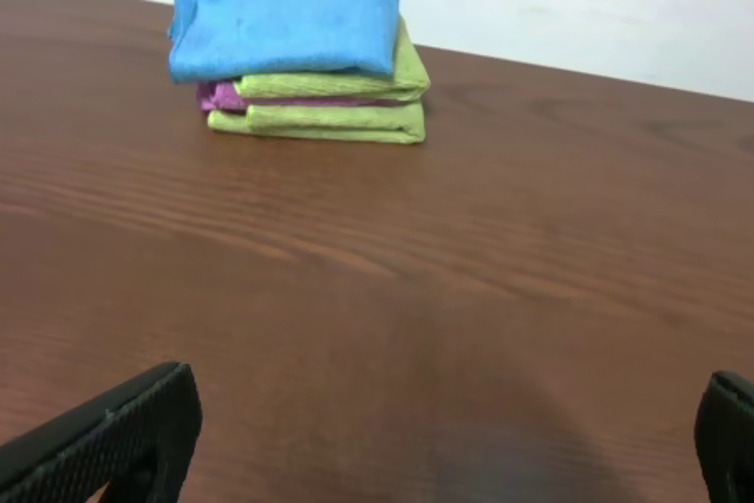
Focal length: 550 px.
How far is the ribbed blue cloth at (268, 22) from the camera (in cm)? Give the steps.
Real size ≈ 17.0 cm
Opposite edges: (171, 26), (397, 18)
Apparent size = √((397 - 171)² + (26 - 18)²) = 226 px
Depth = focal length × real size / apparent size = 550 × 17.0 / 226 = 41.4 cm
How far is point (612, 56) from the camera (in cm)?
61.5
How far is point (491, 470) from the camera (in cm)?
24.1
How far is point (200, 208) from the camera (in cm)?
35.0
